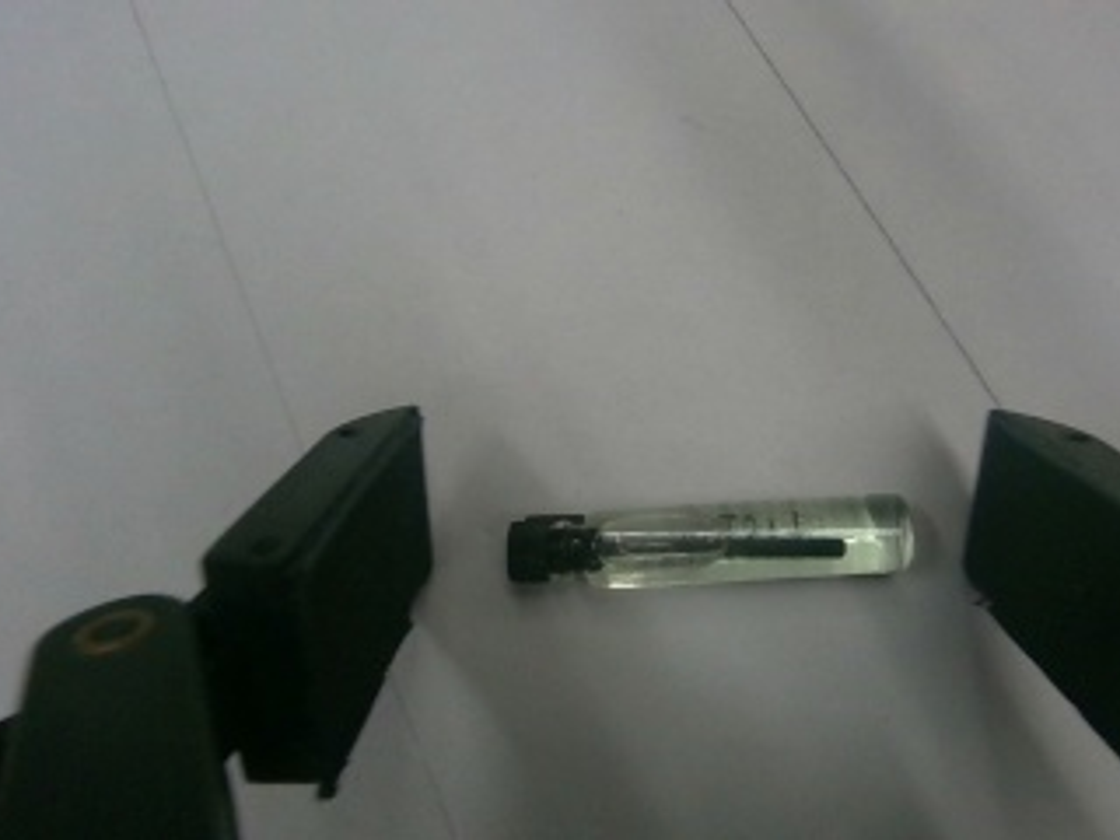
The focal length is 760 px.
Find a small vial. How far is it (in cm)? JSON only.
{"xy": [817, 537], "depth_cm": 10.0}
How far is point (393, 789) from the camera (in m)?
0.097
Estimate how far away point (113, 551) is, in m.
0.105
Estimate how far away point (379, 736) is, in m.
0.098
